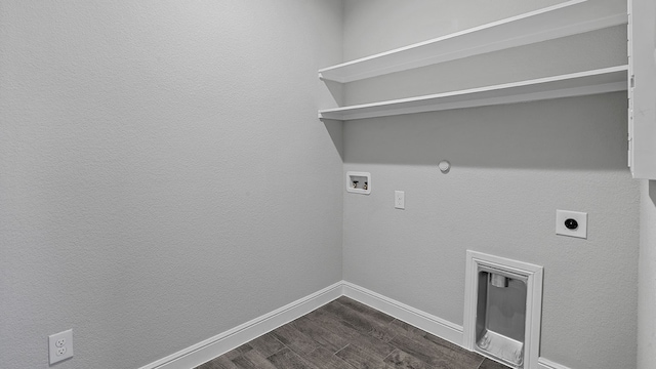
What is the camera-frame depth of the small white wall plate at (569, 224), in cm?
150.6
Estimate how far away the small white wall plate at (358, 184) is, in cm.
242.4
